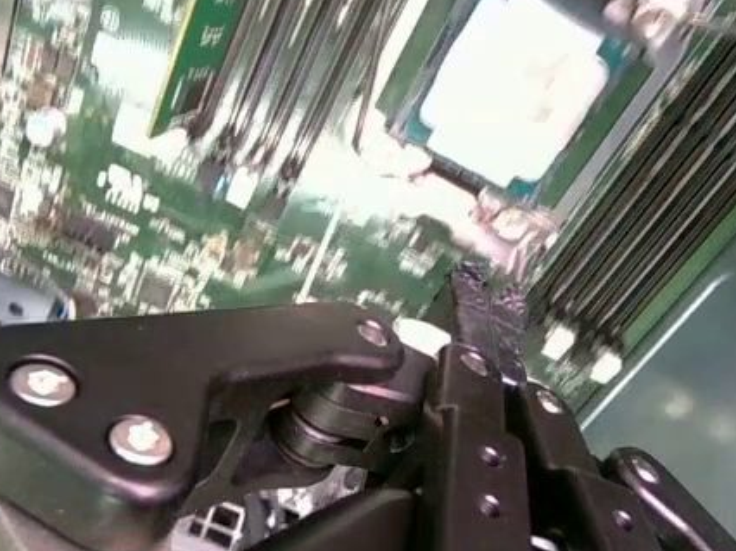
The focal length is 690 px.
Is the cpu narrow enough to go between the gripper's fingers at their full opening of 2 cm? No.
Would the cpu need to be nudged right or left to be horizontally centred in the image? Left.
